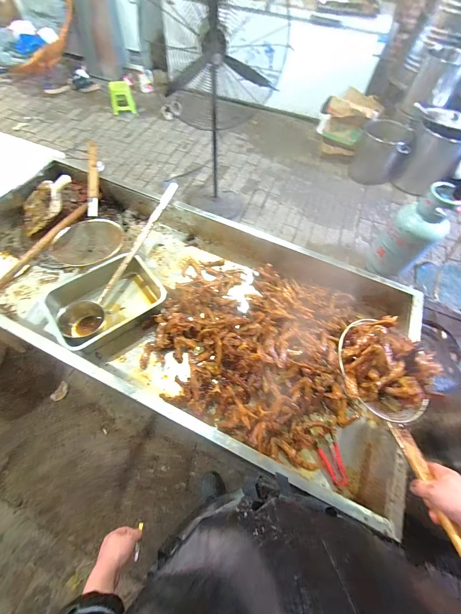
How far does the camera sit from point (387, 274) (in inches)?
81.24

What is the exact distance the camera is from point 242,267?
1199mm

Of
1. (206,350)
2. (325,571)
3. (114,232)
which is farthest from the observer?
(114,232)

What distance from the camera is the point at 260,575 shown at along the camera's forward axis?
0.237 metres

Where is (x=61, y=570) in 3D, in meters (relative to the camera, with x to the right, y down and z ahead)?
(-0.763, 1.186, 1.139)

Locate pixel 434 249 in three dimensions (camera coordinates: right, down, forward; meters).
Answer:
(1.693, -0.475, 2.211)

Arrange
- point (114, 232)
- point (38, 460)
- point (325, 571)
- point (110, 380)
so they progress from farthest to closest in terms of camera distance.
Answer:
point (38, 460), point (114, 232), point (110, 380), point (325, 571)

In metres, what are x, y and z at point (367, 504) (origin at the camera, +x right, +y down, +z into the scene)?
(0.410, 0.594, 0.782)

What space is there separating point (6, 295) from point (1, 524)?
110.1cm

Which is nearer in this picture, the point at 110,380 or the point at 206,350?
the point at 110,380

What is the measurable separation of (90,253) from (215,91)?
52.76 inches

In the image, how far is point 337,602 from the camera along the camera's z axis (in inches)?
8.25

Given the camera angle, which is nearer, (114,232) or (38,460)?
(114,232)

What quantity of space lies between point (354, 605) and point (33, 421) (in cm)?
182.1

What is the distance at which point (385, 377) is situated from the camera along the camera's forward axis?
0.626 m

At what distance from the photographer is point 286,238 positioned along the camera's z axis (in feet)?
7.533

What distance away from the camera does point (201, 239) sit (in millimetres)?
1262

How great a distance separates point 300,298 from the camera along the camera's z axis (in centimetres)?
104.4

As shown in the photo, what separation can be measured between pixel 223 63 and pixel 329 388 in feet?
5.983

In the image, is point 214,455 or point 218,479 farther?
point 214,455

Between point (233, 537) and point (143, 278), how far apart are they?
100.5 centimetres

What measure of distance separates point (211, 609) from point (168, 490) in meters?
1.328

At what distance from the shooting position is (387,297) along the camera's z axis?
4.128 feet
